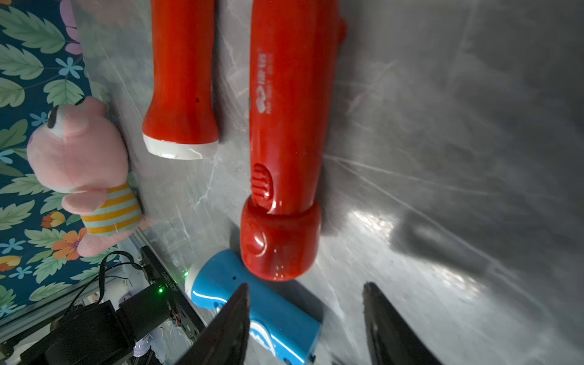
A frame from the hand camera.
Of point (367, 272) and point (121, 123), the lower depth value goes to point (367, 272).
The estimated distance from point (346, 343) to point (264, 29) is 18.1 cm.
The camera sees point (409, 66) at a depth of 8.1 cm.
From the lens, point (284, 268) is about 10.2 cm away.
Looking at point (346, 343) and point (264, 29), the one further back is point (346, 343).
